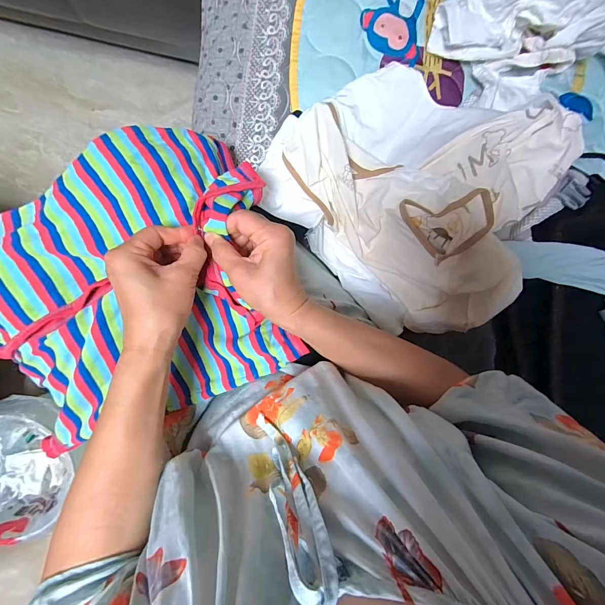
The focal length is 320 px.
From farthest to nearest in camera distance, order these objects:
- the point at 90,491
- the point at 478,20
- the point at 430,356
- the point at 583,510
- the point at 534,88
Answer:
1. the point at 534,88
2. the point at 478,20
3. the point at 430,356
4. the point at 90,491
5. the point at 583,510

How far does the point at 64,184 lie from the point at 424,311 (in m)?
0.436

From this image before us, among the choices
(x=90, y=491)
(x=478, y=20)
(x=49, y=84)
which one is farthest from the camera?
(x=49, y=84)

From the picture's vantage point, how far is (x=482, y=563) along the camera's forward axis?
0.510 feet

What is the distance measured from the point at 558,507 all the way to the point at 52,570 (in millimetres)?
351

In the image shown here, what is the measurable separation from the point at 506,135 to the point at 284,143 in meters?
0.252

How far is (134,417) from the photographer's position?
26.7 centimetres

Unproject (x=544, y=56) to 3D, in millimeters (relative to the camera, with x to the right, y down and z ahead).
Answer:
(301, -306, 393)

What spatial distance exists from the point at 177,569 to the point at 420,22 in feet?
2.014

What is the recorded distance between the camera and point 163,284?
0.278m

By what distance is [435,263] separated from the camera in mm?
368

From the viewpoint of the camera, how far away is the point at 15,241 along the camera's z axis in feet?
1.081

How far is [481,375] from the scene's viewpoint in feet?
0.956

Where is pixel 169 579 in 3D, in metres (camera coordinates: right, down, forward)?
(-0.084, 0.174, 0.199)

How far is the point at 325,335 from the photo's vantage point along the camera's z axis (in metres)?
0.321

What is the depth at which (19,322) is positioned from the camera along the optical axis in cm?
33.0

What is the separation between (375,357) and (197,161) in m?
0.290

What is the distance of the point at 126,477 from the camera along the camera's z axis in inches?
10.32

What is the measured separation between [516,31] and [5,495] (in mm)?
1146

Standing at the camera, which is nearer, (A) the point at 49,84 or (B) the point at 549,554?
(B) the point at 549,554

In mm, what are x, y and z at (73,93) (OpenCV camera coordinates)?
(-538, -491, 743)

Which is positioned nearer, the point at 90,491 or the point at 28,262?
the point at 90,491

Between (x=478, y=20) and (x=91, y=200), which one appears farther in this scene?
(x=478, y=20)
